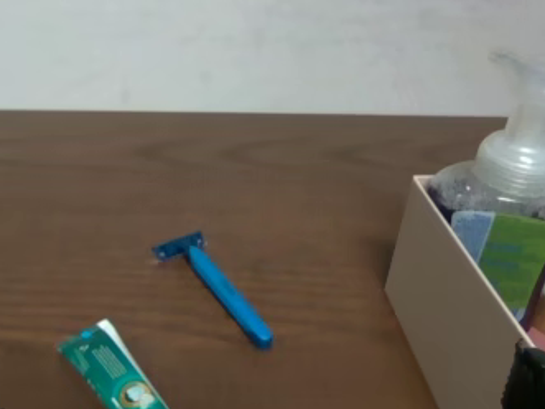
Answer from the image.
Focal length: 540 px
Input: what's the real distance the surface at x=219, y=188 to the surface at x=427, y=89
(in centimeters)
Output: 30.4
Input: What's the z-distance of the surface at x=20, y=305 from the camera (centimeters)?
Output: 33.6
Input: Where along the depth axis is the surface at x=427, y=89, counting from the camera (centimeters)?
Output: 63.7
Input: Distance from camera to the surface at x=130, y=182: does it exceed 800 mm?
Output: No
